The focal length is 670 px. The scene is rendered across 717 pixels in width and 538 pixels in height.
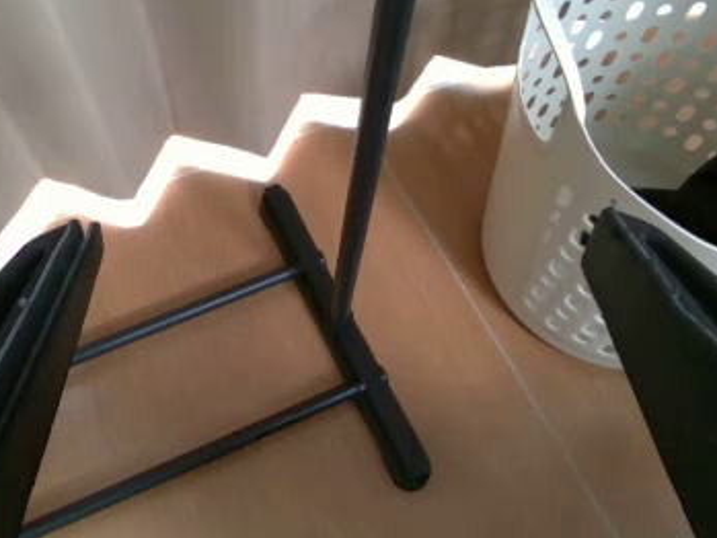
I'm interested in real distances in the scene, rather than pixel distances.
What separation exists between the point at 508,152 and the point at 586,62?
0.219 m

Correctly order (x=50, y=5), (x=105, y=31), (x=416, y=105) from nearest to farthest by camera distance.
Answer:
(x=50, y=5)
(x=105, y=31)
(x=416, y=105)

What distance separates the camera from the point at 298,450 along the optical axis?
74.1 cm

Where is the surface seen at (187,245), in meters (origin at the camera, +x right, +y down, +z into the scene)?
(-0.222, -0.032, 0.858)

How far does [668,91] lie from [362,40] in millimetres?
384

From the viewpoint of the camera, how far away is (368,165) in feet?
1.657

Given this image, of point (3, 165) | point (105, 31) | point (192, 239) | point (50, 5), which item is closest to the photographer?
point (50, 5)

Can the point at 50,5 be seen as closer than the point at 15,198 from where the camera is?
Yes

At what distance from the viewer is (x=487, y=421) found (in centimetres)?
77.8

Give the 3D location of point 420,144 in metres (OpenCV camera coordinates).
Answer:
(0.085, -0.178, 0.973)

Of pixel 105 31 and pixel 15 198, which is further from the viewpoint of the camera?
pixel 15 198

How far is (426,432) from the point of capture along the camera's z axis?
76.5 centimetres

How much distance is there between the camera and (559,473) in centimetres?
75.7

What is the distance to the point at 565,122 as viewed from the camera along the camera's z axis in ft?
1.754

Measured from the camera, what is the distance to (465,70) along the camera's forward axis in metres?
1.019

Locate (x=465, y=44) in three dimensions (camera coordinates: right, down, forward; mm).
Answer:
(150, -322, 980)

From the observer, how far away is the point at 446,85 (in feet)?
3.384

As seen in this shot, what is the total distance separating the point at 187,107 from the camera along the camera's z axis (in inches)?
32.48

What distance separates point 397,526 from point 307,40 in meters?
0.585

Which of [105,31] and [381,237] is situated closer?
[105,31]

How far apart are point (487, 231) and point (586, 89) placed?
22.3cm

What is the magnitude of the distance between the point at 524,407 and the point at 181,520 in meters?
0.400

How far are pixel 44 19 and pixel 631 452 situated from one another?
0.744 m
